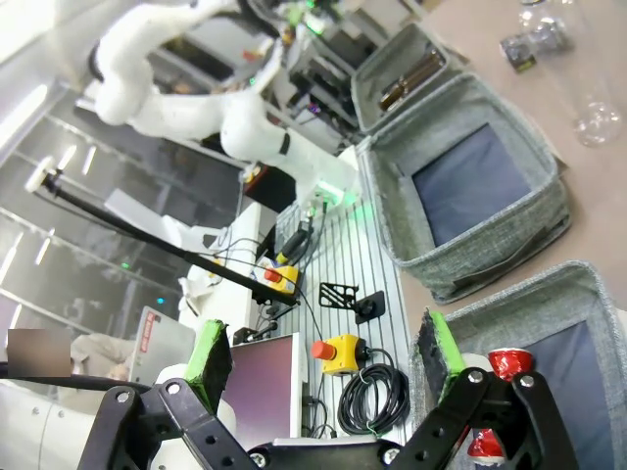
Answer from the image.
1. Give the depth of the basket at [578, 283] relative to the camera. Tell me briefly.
From where the picture was taken, the basket at [578, 283] is about 11.5 in away.
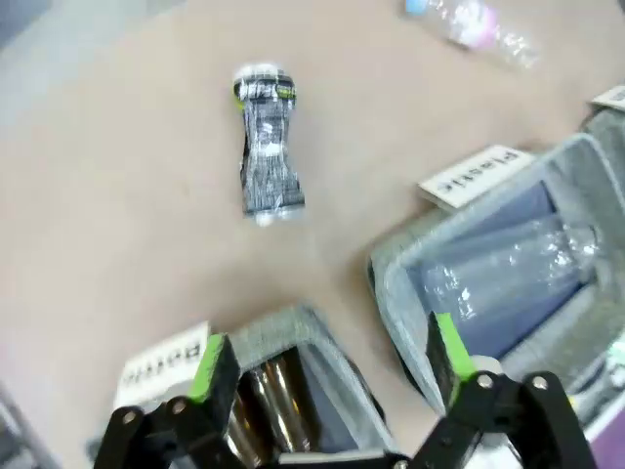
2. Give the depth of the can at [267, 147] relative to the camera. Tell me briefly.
From where the picture was taken, the can at [267, 147] is about 11.3 in away.
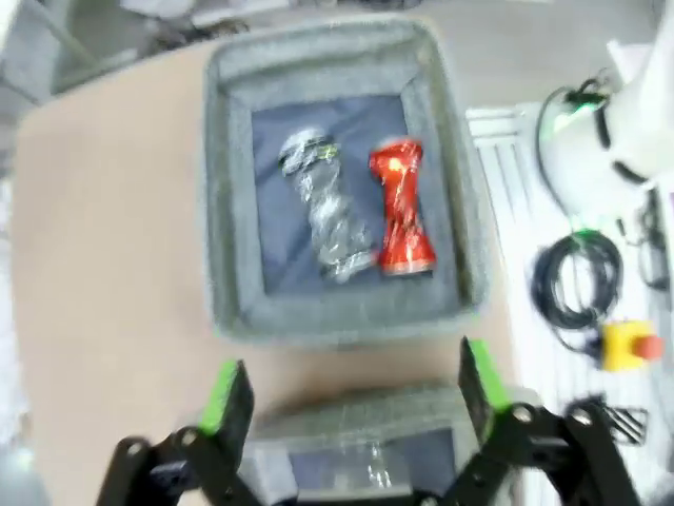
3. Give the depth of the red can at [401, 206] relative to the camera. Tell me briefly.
From where the picture was taken, the red can at [401, 206] is about 12.7 in away.
